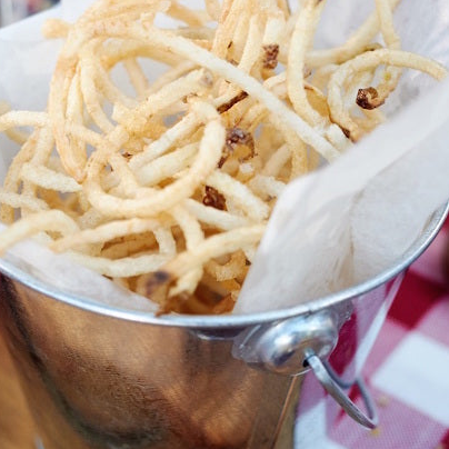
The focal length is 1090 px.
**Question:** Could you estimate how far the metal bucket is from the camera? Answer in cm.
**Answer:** The camera is 25.8 centimetres from the metal bucket.

